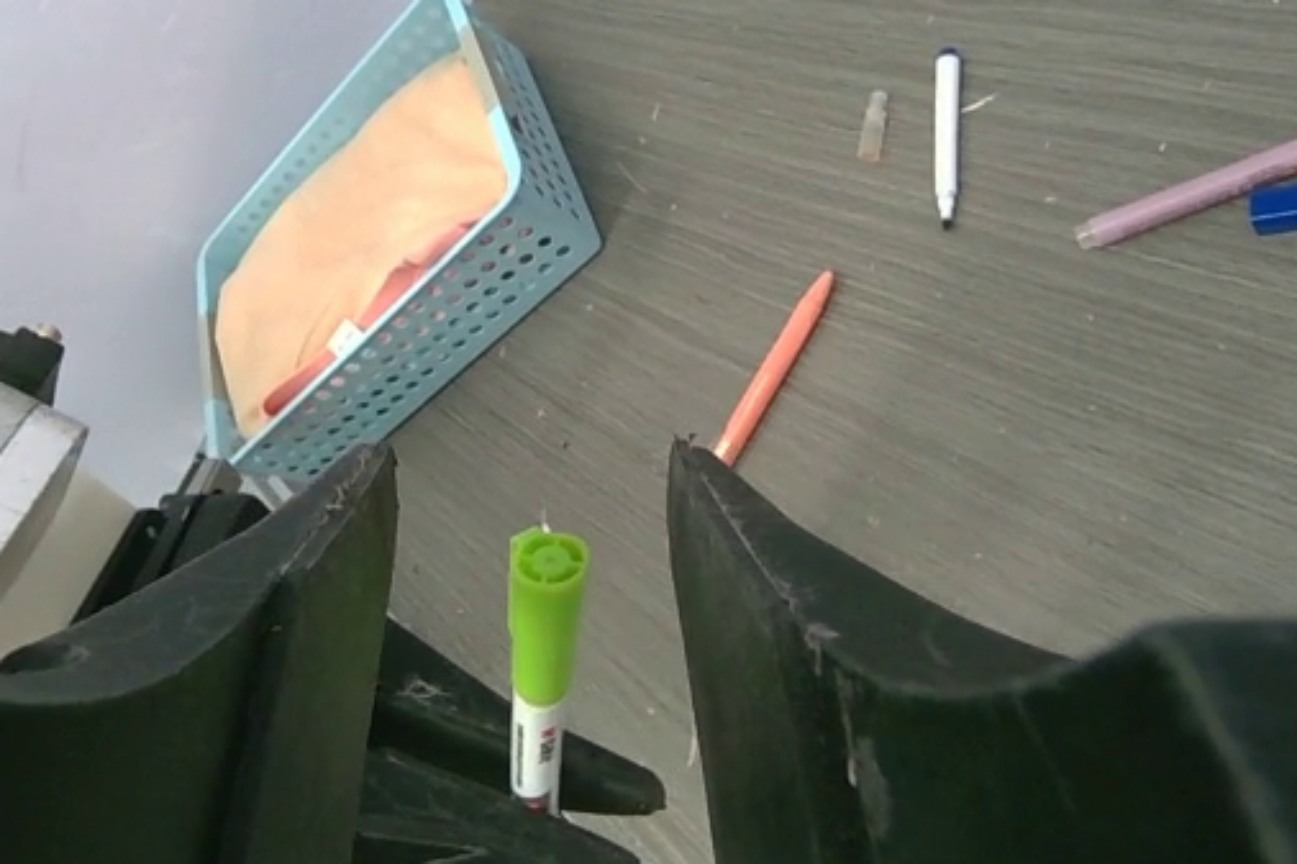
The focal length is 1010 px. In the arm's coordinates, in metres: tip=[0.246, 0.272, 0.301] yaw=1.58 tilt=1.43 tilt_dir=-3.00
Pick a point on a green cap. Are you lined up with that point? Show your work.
Green cap: pixel (547, 562)
Where the gripper would land, going straight down: (1103, 696)
Error right in the image ≈ -0.006 m
Error up in the image ≈ -0.011 m (measured parallel to the ground, though from here the point appears above the landing spot)
Image right, in the arm's axes = (cos(yaw), sin(yaw)) = (cos(1.58), sin(1.58)) = (-0.009, 1.000)
Image up, in the arm's axes = (-sin(yaw), cos(yaw)) = (-1.000, -0.009)
Move = error right × image right + error up × image up = -0.006 × (-0.009, 1.000) + (-0.011) × (-1.000, -0.009) = (0.011, -0.006) m
Target = tip + move = (0.246, 0.272) + (0.011, -0.006) = (0.257, 0.266) m
Distance to move = √(0.011² + (-0.006)²) = 0.013 m
Lined up (within 0.02 m)? 0.013 < 0.02, so yes
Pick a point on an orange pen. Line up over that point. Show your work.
Orange pen: pixel (811, 306)
Where the gripper would land, going straight down: (1103, 696)
Error right in the image ≈ -0.075 m
Error up in the image ≈ 0.176 m
Image right, in the arm's axes = (cos(yaw), sin(yaw)) = (cos(1.58), sin(1.58)) = (-0.009, 1.000)
Image up, in the arm's axes = (-sin(yaw), cos(yaw)) = (-1.000, -0.009)
Move = error right × image right + error up × image up = -0.075 × (-0.009, 1.000) + 0.176 × (-1.000, -0.009) = (-0.175, -0.077) m
Target = tip + move = (0.246, 0.272) + (-0.175, -0.077) = (0.071, 0.195) m
Distance to move = √((-0.175)² + (-0.077)²) = 0.191 m
Lined up before moving (within 0.02 m)? 0.191 ≥ 0.02, so no
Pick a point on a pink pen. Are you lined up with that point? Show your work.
Pink pen: pixel (1295, 157)
Where the gripper would land, going straight down: (1103, 696)
Error right in the image ≈ 0.108 m
Error up in the image ≈ 0.160 m
Image right, in the arm's axes = (cos(yaw), sin(yaw)) = (cos(1.58), sin(1.58)) = (-0.009, 1.000)
Image up, in the arm's axes = (-sin(yaw), cos(yaw)) = (-1.000, -0.009)
Move = error right × image right + error up × image up = 0.108 × (-0.009, 1.000) + 0.160 × (-1.000, -0.009) = (-0.161, 0.107) m
Target = tip + move = (0.246, 0.272) + (-0.161, 0.107) = (0.085, 0.379) m
Distance to move = √((-0.161)² + 0.107²) = 0.193 m
Lined up (within 0.02 m)? 0.193 ≥ 0.02, so no
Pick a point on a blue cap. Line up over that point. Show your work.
Blue cap: pixel (1288, 208)
Where the gripper would land, going straight down: (1103, 696)
Error right in the image ≈ 0.100 m
Error up in the image ≈ 0.142 m
Image right, in the arm's axes = (cos(yaw), sin(yaw)) = (cos(1.58), sin(1.58)) = (-0.009, 1.000)
Image up, in the arm's axes = (-sin(yaw), cos(yaw)) = (-1.000, -0.009)
Move = error right × image right + error up × image up = 0.100 × (-0.009, 1.000) + 0.142 × (-1.000, -0.009) = (-0.143, 0.099) m
Target = tip + move = (0.246, 0.272) + (-0.143, 0.099) = (0.103, 0.371) m
Distance to move = √((-0.143)² + 0.099²) = 0.174 m
Lined up before moving (within 0.02 m)? 0.174 ≥ 0.02, so no
